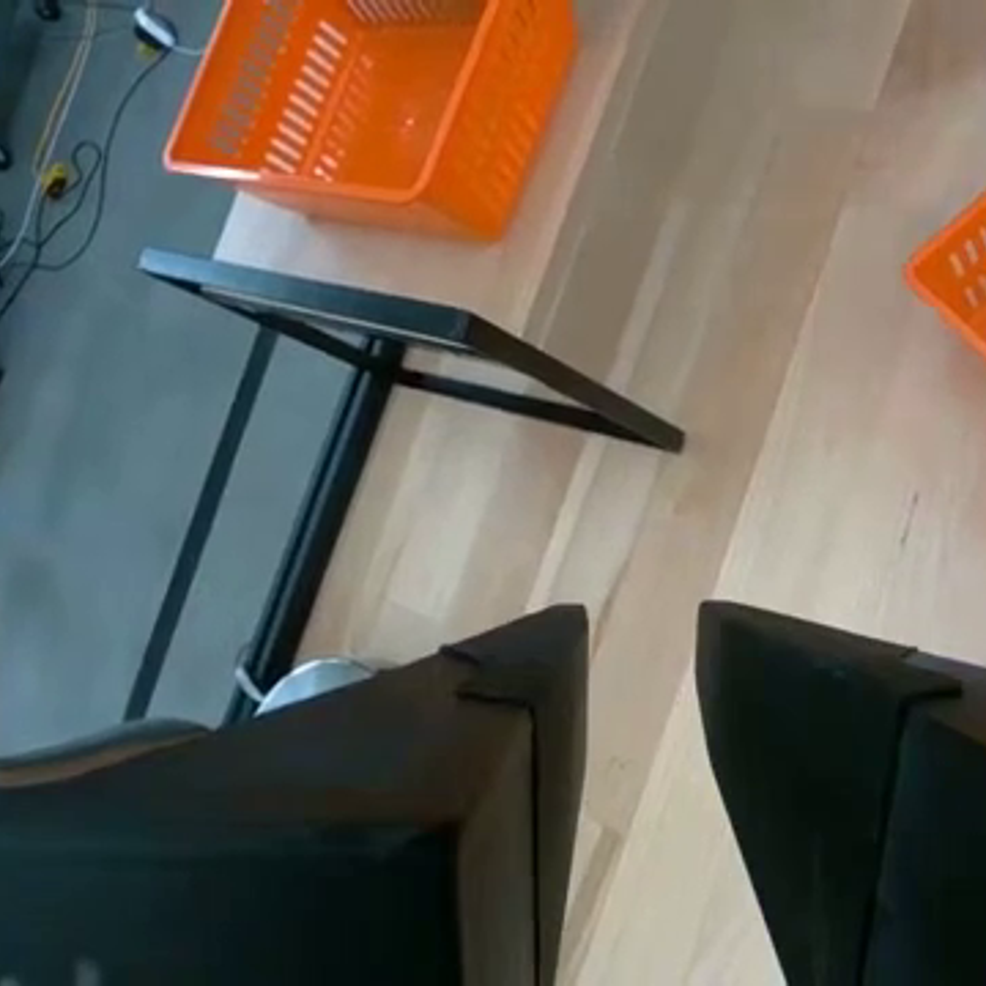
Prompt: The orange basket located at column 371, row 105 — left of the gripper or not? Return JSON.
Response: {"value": true}

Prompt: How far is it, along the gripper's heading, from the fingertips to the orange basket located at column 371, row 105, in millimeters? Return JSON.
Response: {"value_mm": 324}

